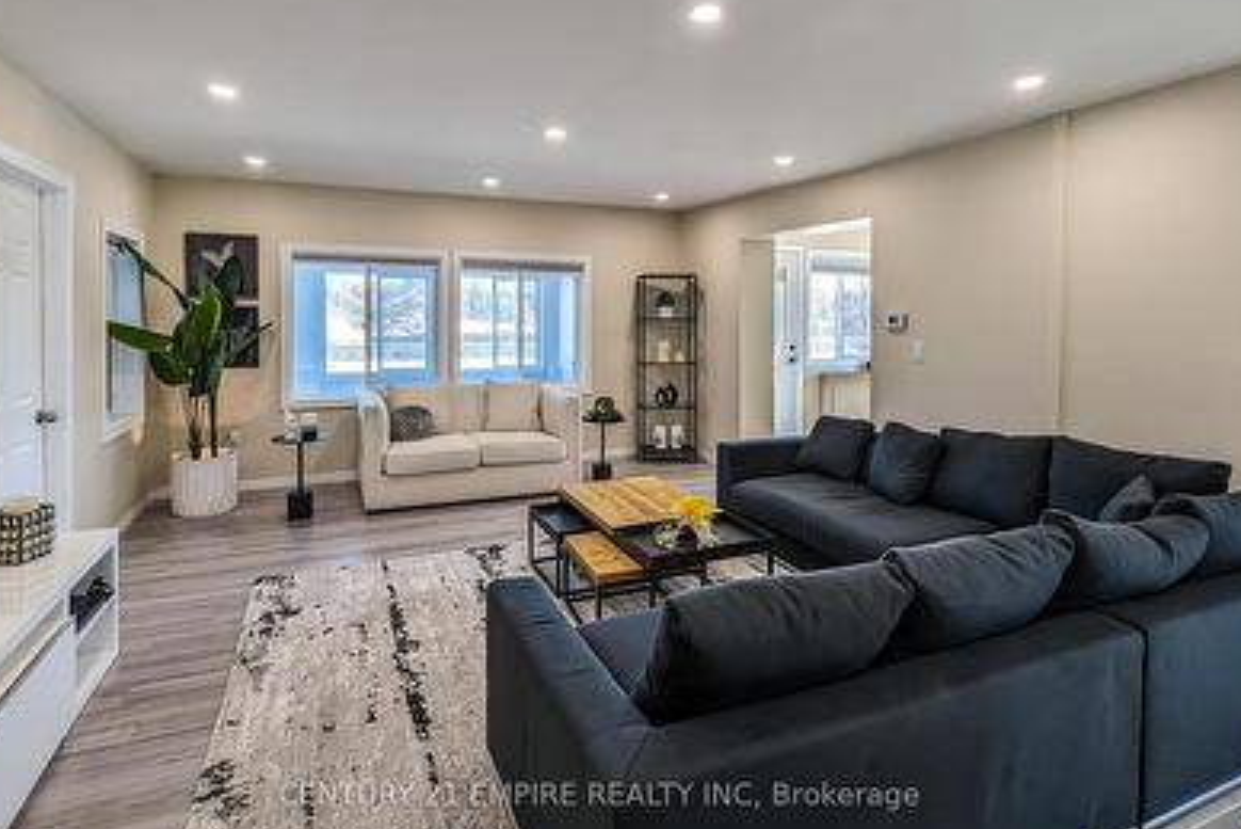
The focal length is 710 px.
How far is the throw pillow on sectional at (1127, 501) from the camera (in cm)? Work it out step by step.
Endpoints: (1098, 520), (1151, 481)
True size: about 24.6 cm
Size in the image = sqrt((1151 - 1098)^2 + (520 - 481)^2) = 66 px
Depth = focal length * true size / size in the image = 710 * 24.6 / 66 = 264.6 cm
